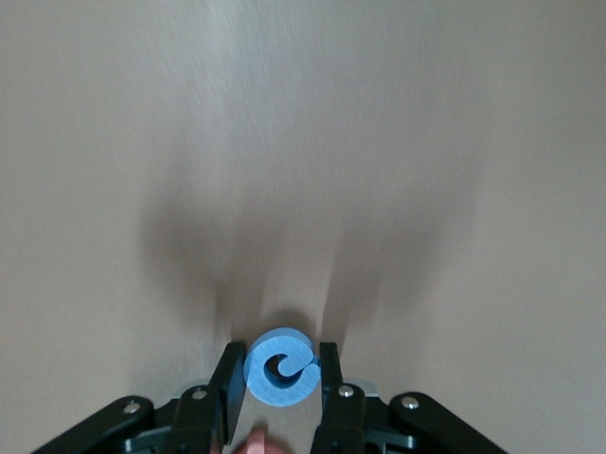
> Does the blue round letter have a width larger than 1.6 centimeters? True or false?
True
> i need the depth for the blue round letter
14.8 centimeters
